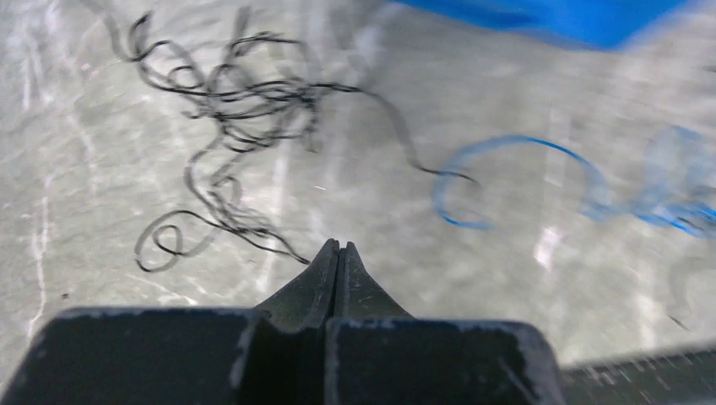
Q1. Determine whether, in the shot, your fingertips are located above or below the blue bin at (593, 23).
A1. below

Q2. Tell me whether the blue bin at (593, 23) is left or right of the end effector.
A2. right

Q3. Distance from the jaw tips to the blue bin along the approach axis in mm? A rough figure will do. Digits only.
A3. 63

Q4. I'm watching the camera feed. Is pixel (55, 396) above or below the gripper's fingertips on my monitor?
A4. below

